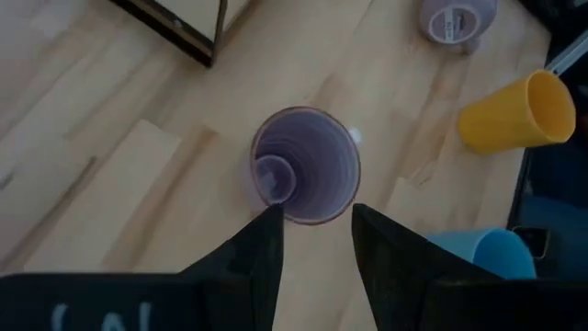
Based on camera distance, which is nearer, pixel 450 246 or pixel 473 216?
pixel 450 246

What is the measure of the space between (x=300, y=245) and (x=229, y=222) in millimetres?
78

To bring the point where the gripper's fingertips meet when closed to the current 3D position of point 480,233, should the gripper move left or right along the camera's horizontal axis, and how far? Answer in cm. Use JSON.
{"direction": "right", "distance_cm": 16.4}

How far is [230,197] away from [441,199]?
0.27 metres

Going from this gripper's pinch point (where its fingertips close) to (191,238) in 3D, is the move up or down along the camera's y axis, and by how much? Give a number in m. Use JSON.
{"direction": "down", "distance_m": 0.045}

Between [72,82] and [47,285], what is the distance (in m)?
0.29

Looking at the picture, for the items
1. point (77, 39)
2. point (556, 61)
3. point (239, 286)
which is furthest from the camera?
point (556, 61)

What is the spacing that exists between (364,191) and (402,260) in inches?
11.17

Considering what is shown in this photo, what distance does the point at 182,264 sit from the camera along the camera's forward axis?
266mm

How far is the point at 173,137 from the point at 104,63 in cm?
9.0

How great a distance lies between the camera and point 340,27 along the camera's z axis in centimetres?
37.5

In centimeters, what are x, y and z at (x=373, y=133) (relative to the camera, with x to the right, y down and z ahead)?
(9.5, -4.3, 36.6)

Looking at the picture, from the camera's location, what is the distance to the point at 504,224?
421 mm

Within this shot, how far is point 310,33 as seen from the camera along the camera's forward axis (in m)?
0.36

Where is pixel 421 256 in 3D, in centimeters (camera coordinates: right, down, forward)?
(2.8, 2.0, 6.7)

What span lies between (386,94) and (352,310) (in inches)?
10.34

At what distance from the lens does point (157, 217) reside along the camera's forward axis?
0.870 feet

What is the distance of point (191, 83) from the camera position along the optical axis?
29.6 cm

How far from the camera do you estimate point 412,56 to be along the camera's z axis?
41.2 cm

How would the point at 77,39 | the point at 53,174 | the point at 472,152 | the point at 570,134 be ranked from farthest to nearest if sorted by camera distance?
1. the point at 472,152
2. the point at 570,134
3. the point at 77,39
4. the point at 53,174

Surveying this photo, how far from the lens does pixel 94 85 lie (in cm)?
26.4

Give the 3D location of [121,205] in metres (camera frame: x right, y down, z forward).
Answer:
(-0.152, 0.032, 0.257)

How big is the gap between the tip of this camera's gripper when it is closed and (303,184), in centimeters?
18.0

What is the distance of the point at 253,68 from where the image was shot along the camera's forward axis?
322 millimetres

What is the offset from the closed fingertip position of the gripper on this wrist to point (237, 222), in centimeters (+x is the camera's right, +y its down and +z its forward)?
(-6.7, 3.3, 18.1)

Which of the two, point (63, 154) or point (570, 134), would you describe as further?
point (570, 134)

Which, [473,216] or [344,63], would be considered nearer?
[344,63]
